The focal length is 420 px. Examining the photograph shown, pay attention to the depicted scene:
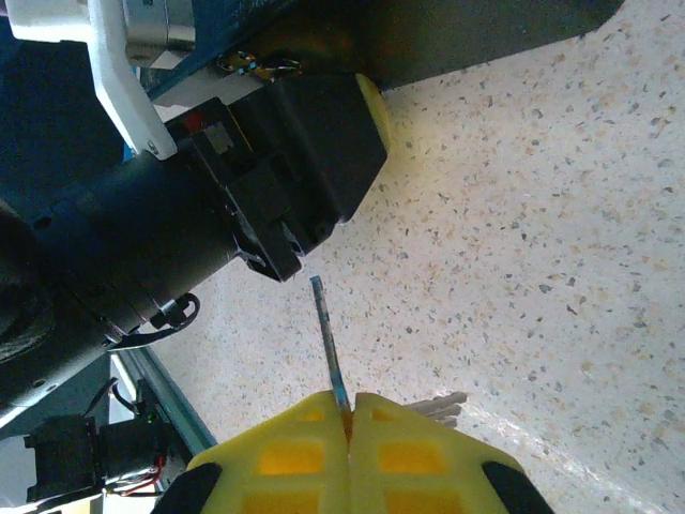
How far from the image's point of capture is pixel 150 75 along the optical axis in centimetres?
18.8

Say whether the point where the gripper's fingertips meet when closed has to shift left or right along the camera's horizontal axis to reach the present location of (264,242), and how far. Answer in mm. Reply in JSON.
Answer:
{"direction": "left", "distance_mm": 29}

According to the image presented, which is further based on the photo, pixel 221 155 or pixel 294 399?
pixel 294 399

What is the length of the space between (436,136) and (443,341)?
0.094 meters

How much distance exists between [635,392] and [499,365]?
1.88 inches

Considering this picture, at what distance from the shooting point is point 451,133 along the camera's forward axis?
18.6 centimetres

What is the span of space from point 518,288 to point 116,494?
0.507 meters

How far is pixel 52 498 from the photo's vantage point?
1.336 ft

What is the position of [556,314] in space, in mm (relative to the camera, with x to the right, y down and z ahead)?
(78, 19, 153)

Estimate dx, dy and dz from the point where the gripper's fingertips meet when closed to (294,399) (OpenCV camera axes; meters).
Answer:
(-0.035, 0.061, 0.195)

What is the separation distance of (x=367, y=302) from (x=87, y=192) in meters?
0.141

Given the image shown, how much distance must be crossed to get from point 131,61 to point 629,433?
8.53 inches

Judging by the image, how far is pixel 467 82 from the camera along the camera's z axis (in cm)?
17.9

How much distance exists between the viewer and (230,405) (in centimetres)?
36.7

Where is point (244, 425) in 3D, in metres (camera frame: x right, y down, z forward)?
(-0.083, 0.137, 0.347)

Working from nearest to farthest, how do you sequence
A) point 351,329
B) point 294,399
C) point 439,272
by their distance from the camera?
point 439,272 → point 351,329 → point 294,399

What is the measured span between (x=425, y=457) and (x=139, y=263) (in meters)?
0.118

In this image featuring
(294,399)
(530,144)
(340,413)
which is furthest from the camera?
(294,399)

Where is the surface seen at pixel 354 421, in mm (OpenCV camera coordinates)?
(2, 29, 77)

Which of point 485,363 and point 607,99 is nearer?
point 607,99

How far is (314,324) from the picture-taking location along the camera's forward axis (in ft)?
0.882

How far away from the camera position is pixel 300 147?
159 millimetres

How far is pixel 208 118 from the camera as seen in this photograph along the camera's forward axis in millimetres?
147

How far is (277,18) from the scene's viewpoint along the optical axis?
12.6cm

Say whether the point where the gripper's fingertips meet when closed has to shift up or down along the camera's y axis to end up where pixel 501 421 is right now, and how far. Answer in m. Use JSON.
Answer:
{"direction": "down", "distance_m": 0.031}

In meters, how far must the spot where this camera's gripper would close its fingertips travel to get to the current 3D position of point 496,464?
0.038

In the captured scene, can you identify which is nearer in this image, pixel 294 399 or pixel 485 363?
pixel 485 363
